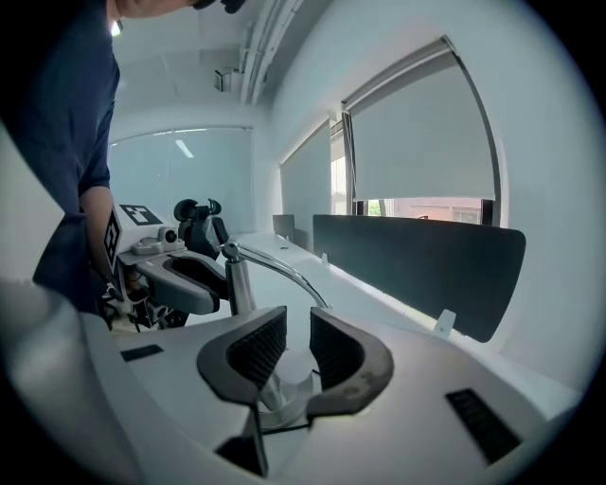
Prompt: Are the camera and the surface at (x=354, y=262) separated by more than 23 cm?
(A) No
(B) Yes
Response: (B) Yes

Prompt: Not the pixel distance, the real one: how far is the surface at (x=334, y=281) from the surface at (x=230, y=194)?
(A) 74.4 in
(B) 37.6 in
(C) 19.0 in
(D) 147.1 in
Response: (A) 74.4 in

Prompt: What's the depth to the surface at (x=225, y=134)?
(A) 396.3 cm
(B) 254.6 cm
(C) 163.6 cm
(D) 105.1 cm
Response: (C) 163.6 cm

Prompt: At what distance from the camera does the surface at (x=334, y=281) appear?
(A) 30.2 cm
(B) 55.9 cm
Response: (B) 55.9 cm

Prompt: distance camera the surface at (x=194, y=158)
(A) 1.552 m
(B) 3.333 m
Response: (A) 1.552 m

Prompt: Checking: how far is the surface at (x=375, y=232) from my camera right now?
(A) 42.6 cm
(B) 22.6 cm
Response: (A) 42.6 cm

